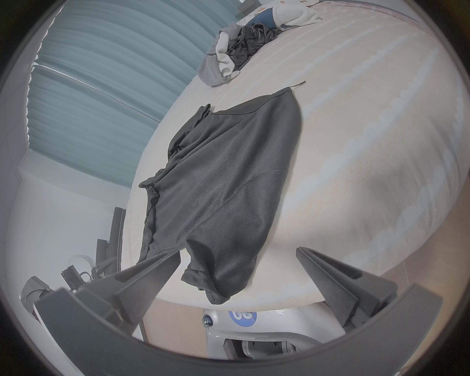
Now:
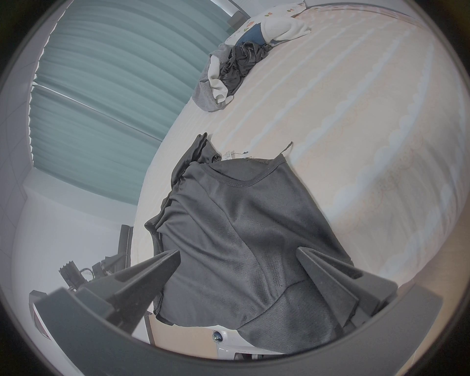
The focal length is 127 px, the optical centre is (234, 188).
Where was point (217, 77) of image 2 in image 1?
[224, 52]
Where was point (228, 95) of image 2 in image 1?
[235, 69]
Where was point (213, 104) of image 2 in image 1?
[218, 78]
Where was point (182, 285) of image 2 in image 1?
hidden
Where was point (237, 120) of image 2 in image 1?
[243, 90]
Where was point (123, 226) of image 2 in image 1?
[116, 209]
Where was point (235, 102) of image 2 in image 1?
[241, 76]
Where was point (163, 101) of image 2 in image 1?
[165, 81]
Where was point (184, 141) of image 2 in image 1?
[184, 116]
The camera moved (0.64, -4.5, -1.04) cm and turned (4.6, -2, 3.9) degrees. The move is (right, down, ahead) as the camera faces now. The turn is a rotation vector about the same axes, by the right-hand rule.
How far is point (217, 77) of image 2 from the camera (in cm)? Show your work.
In image 1: (224, 52)
Lens distortion: too large to triangulate
Depth ≈ 30.1 cm
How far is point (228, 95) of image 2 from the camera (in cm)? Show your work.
In image 1: (235, 69)
Lens distortion: too large to triangulate
Depth ≈ 32.4 cm
